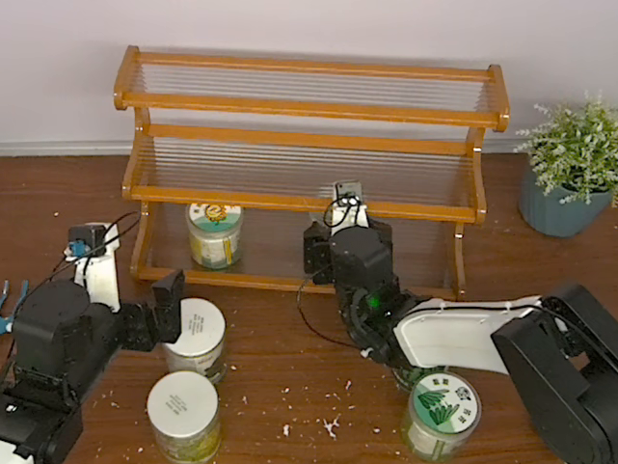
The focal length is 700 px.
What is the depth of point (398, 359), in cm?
75.3
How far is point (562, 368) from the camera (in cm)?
54.8
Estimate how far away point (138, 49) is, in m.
0.950
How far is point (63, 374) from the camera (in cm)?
63.2
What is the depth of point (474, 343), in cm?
63.3
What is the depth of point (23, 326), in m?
0.597
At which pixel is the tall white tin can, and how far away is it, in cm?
(182, 406), 82.6 cm
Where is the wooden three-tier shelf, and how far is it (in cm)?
(272, 143), 102.2 cm
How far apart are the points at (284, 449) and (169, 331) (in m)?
0.267
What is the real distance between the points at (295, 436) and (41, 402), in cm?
38.9
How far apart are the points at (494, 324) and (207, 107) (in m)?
0.443
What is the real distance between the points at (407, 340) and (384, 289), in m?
0.079
